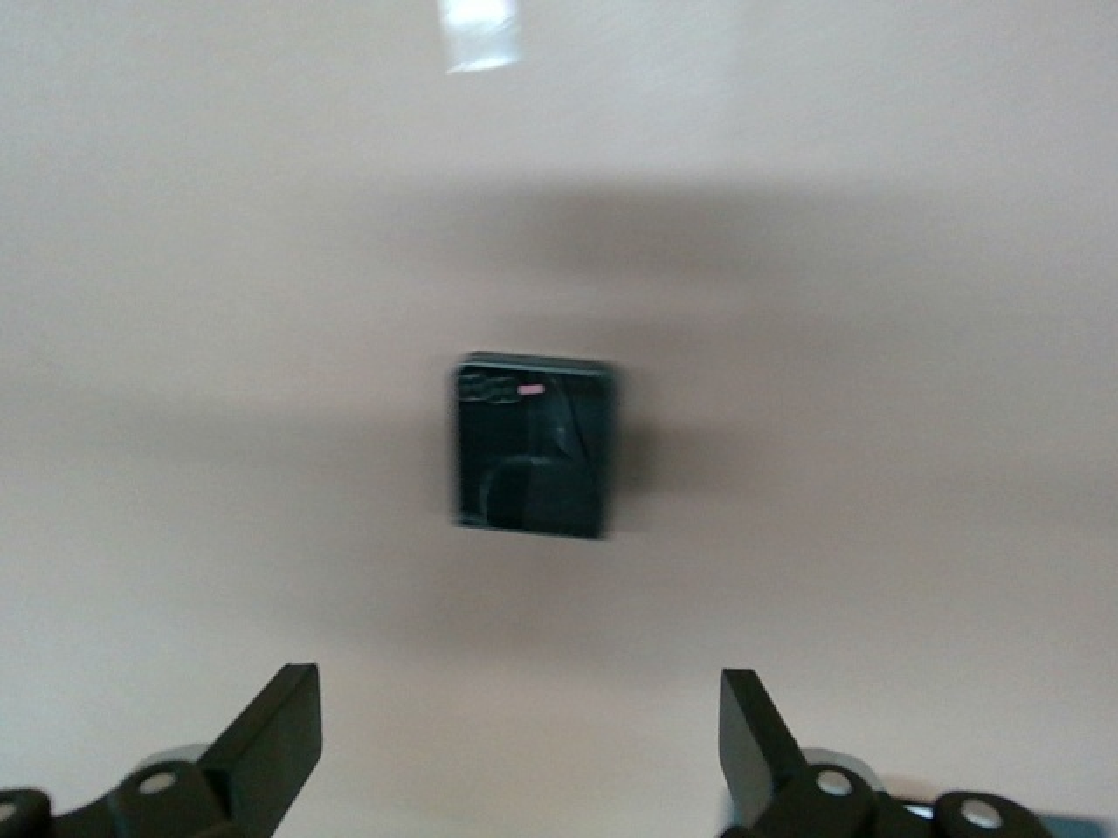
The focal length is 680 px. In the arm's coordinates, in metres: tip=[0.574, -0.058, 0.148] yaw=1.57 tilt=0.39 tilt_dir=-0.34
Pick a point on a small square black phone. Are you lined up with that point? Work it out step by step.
Small square black phone: at (533, 446)
Where the gripper would land: (582, 426)
Error right in the picture ≈ -0.022 m
Error up in the picture ≈ -0.010 m
Picture right, in the arm's axes = (cos(yaw), sin(yaw)) = (cos(1.57), sin(1.57)) = (0.001, 1.000)
Picture up, in the arm's axes = (-sin(yaw), cos(yaw)) = (-1.000, 0.001)
Move = error right * picture right + error up * picture up = -0.022 * (0.001, 1.000) + (-0.010) * (-1.000, 0.001) = (0.010, -0.022) m
New position = tip + move = (0.574, -0.058) + (0.010, -0.022) = (0.584, -0.080) m
Length of the move = sqrt(0.010^2 + (-0.022)^2) = 0.024 m
Lined up (within 0.02 m)? 0.024 >= 0.02, so no
